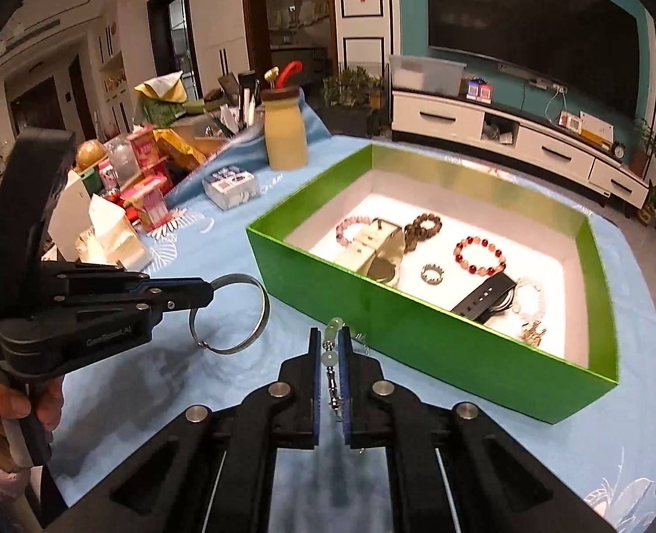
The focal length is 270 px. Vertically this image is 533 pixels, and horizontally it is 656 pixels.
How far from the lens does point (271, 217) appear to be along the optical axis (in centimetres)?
20.9

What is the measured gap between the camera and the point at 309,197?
0.242 m

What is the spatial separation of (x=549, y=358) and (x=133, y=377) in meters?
0.298

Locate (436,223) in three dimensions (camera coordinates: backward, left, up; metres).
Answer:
(-0.290, -0.123, 0.049)

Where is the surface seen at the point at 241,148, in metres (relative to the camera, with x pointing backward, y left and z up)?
(-0.396, 0.140, 0.190)

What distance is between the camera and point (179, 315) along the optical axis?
0.226 metres

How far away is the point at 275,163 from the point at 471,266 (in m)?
0.342

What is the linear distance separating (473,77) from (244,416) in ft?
6.711

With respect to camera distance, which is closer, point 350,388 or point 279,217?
point 350,388

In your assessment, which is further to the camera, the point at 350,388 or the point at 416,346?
the point at 416,346

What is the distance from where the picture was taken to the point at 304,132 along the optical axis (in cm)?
41.2

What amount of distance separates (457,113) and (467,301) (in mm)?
1666

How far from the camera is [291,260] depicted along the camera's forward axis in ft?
0.588

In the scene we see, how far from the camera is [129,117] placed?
2544 millimetres

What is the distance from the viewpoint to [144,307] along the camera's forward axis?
0.113 m

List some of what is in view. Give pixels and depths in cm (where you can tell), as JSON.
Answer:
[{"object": "watch", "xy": [484, 299], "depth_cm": 18.0}, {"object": "green bead bracelet", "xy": [331, 359]}]

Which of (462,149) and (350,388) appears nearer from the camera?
(350,388)

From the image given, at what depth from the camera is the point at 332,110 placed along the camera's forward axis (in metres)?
1.625
